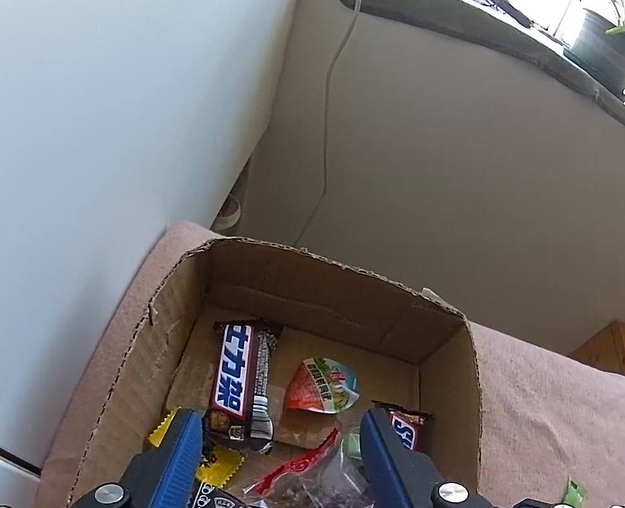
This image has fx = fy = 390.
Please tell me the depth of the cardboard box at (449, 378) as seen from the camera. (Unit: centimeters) 21.7 centimeters.
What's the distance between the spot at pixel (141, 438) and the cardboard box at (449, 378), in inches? Straight line: 7.0 inches.
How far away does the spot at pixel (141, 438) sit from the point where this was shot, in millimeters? Close to 167 millimeters.
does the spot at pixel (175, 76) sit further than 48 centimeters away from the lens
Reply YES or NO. NO.
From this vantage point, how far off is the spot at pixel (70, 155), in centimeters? The depth is 14.6 centimeters.
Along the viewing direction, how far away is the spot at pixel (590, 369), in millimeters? Approximately 315 millimeters.
